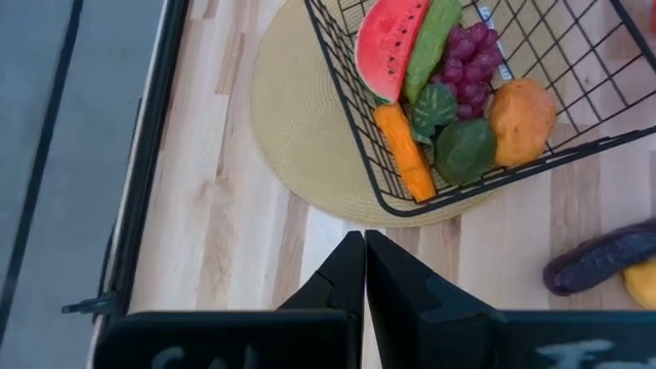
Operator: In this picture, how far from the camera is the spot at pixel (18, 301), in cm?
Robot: 152.0 cm
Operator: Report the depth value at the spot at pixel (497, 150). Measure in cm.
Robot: 32.5 cm
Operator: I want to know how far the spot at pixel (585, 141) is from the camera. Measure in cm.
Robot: 35.0 cm
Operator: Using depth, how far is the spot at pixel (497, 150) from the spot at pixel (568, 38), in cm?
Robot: 17.5 cm
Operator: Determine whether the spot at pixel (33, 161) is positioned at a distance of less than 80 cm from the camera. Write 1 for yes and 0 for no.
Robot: 0
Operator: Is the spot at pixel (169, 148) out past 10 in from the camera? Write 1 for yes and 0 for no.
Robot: 1
